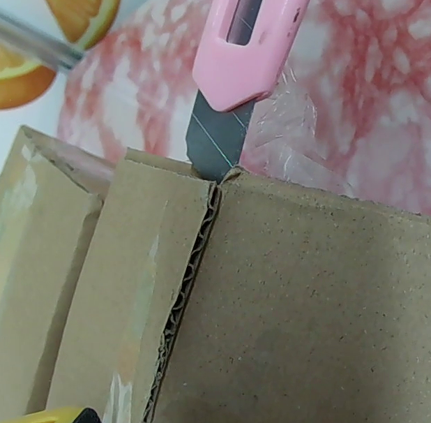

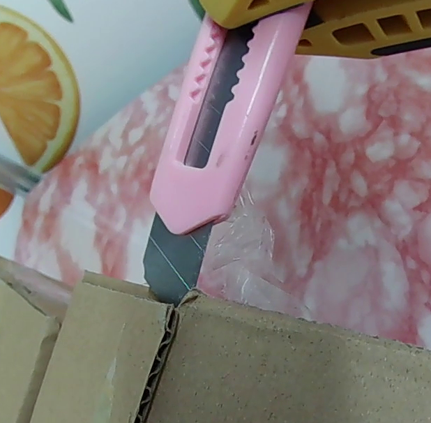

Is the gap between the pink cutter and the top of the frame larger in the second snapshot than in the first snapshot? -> yes
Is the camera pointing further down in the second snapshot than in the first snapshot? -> no
